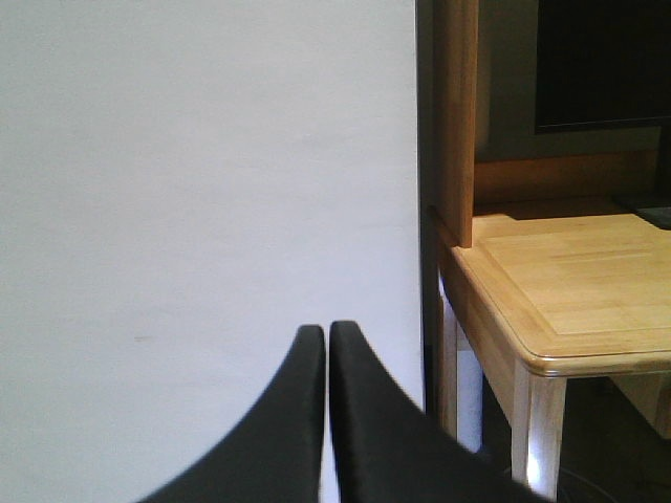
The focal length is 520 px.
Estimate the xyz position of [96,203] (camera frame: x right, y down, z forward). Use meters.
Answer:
(-0.343, -0.040, 0.786)

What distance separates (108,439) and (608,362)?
82.2 centimetres

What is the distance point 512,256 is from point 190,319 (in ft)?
1.673

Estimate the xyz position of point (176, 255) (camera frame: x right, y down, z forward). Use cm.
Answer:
(-23.2, 3.9, 81.3)

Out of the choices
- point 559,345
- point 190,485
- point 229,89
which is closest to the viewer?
point 190,485

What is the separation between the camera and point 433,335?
957 mm

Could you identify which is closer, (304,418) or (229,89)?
(304,418)

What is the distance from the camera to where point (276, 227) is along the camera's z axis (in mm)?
797

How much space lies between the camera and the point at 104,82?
0.725 m

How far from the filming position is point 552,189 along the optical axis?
994mm

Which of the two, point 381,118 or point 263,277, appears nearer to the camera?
point 381,118

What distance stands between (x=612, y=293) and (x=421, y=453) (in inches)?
25.59

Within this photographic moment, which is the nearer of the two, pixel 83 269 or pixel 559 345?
pixel 559 345

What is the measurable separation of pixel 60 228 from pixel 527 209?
0.785m

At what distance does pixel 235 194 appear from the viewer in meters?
0.779

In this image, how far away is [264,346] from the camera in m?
0.867

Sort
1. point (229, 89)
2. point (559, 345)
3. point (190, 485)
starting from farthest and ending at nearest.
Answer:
point (229, 89), point (559, 345), point (190, 485)

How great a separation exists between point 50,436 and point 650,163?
1.188 m

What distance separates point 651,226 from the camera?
2.688 feet

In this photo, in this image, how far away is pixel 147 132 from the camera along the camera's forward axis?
749 mm

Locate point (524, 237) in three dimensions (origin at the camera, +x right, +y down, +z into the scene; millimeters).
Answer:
(313, 11, 823)

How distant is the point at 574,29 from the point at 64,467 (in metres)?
1.125

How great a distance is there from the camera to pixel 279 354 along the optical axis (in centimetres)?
87.2
